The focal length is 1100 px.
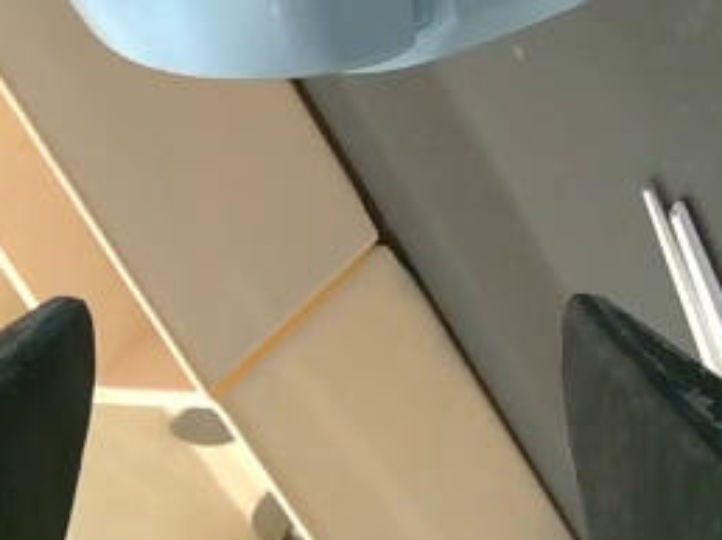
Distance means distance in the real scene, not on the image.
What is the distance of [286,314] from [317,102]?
59mm

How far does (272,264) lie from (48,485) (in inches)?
6.32

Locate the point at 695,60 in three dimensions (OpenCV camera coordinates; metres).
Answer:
(0.065, -0.041, 0.211)

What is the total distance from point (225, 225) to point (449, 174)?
0.191 ft

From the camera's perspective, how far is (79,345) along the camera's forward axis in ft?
0.459

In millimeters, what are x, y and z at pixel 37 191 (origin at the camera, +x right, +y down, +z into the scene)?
(-94, -23, 318)

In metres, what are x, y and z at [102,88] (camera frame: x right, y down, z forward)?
(-0.062, -0.044, 0.260)

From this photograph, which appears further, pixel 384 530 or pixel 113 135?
pixel 384 530

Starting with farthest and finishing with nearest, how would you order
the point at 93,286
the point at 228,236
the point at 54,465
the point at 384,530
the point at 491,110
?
the point at 93,286 → the point at 384,530 → the point at 228,236 → the point at 491,110 → the point at 54,465

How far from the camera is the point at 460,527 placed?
1.034 feet

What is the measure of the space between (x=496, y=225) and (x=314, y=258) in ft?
0.162

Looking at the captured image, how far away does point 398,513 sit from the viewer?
0.302 m

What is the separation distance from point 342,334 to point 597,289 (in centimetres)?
6.9

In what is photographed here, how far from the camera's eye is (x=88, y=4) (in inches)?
6.86

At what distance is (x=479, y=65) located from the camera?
0.250m

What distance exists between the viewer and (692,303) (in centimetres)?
24.5

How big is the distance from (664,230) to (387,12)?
0.124 metres

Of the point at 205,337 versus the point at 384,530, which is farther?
the point at 384,530

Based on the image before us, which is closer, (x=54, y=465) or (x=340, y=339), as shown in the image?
(x=54, y=465)

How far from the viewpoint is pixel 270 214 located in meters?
0.286

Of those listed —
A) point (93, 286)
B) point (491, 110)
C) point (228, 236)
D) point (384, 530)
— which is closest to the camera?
point (491, 110)

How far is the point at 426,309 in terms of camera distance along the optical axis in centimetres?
31.6

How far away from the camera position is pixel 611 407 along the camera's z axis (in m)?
0.123
